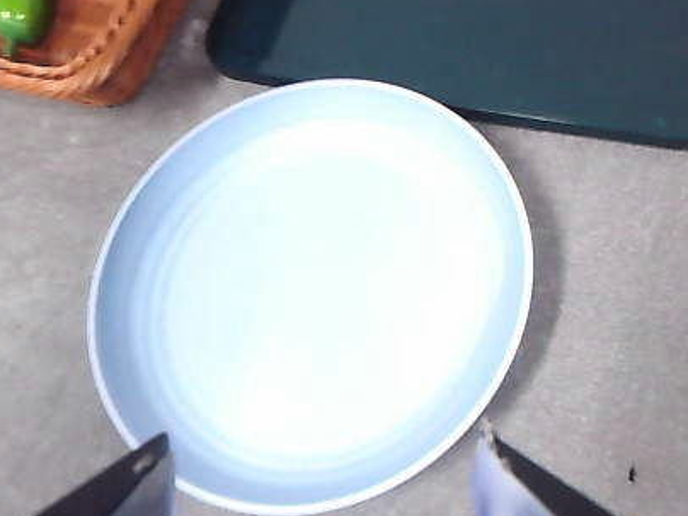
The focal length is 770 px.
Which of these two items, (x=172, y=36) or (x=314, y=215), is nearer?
(x=314, y=215)

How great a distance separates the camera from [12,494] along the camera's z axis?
0.348 m

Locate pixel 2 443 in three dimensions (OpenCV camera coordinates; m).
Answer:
(-0.163, 0.089, 0.360)

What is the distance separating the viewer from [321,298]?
1.142ft

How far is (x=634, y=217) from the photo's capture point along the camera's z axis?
32.7 centimetres

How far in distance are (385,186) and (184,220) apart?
0.337ft

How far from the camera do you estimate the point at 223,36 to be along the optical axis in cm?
42.2

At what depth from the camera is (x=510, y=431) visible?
30.4 cm

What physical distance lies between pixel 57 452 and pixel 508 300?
0.711ft

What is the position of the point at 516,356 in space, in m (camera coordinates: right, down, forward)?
(0.071, 0.041, 0.316)

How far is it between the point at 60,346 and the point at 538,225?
23.5 centimetres

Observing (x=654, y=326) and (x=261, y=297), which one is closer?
(x=654, y=326)

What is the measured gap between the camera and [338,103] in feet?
1.206

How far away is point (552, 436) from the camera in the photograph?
0.298 meters

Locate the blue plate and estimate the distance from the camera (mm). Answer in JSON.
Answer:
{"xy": [312, 292], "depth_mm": 350}

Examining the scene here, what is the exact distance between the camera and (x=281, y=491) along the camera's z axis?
0.311 meters

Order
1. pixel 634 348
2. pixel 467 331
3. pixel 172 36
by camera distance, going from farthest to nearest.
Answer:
pixel 172 36
pixel 467 331
pixel 634 348

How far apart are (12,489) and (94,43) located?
210 mm
